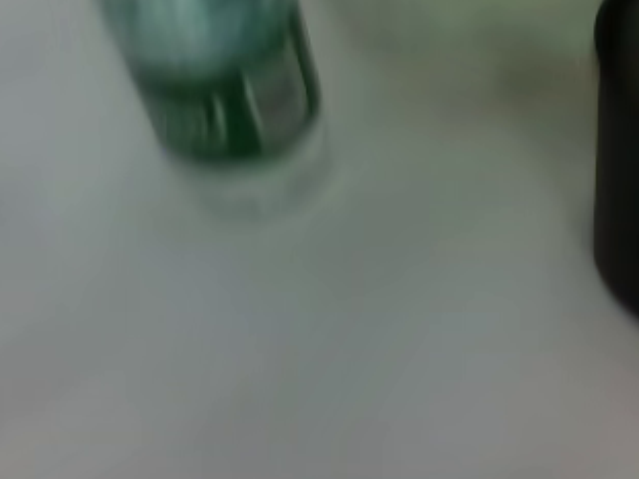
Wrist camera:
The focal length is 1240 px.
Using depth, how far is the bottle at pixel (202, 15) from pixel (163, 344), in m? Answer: 0.107
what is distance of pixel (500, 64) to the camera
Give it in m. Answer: 0.442
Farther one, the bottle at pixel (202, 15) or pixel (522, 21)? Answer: pixel (522, 21)
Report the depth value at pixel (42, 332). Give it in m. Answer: 0.405
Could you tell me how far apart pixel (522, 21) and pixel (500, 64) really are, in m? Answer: 0.018
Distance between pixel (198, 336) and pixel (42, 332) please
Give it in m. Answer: 0.052
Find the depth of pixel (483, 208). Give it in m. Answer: 0.407
